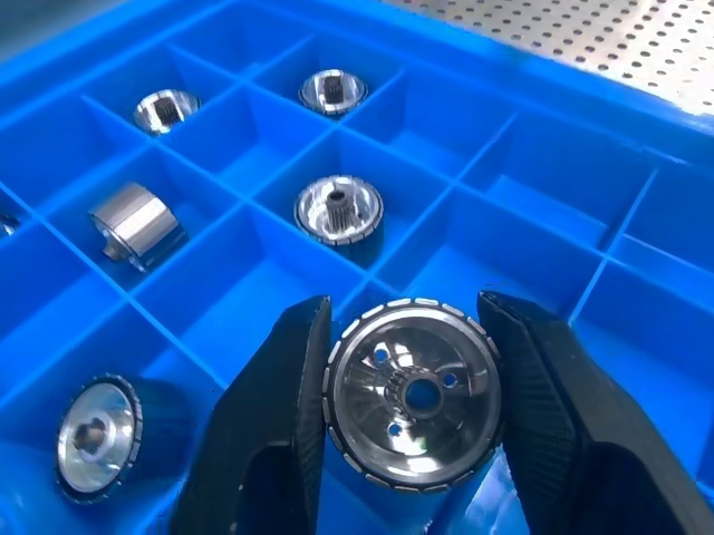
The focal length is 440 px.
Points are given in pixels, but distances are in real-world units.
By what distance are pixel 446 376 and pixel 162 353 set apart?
0.115 metres

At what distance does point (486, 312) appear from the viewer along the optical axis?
9.3 cm

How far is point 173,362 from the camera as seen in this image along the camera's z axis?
15.7 cm

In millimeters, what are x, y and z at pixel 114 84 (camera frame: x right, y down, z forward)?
(-116, -90, 206)

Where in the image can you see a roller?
[411, 390]

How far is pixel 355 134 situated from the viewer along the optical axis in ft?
0.580

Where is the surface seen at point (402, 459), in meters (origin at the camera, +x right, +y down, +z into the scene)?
(0.008, 0.034, 0.079)

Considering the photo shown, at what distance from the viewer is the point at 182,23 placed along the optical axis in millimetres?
221

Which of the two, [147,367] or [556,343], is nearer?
[556,343]

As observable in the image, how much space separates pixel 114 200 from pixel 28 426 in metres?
0.083

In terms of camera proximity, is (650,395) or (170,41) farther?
(170,41)

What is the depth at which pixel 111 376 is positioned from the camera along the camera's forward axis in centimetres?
13.1

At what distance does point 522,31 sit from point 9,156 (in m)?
0.313

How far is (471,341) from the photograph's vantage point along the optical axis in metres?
0.083

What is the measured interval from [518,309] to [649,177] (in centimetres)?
10.8

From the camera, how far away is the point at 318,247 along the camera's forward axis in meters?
0.149

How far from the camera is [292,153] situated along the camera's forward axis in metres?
0.209

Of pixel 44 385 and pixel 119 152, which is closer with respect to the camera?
pixel 44 385
